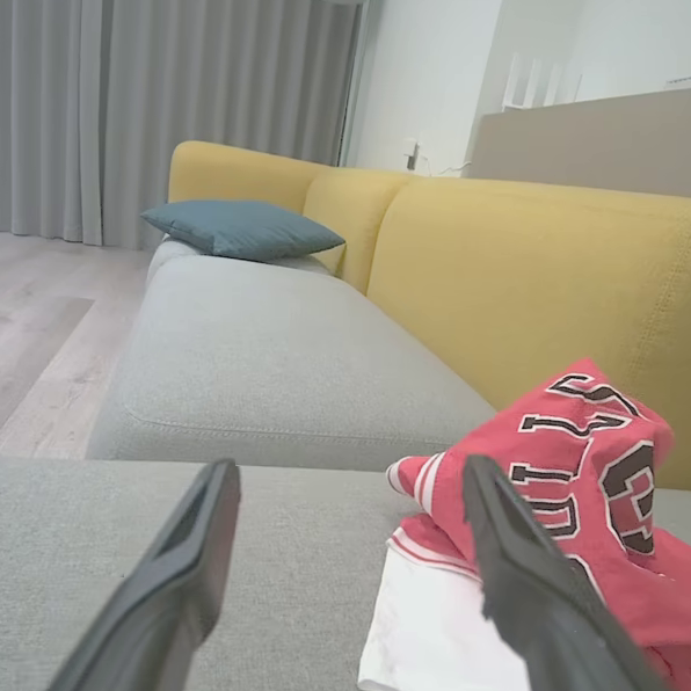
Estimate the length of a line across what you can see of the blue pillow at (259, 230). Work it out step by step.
Actual span ~ 54.2 cm
Opposite edges: (159, 229), (332, 232)
Apparent span = sqrt((332 - 159)**2 + (232 - 229)**2) = 173 px
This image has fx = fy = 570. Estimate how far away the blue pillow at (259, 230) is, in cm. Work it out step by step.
Depth = focal length * actual span / apparent span = 570 * 54.2 / 173 = 178.6 cm
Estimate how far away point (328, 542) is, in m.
0.387
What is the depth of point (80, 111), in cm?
312.5
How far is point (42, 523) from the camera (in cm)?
35.9
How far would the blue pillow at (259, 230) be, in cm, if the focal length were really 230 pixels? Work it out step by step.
Depth = focal length * actual span / apparent span = 230 * 54.2 / 173 = 72.1 cm
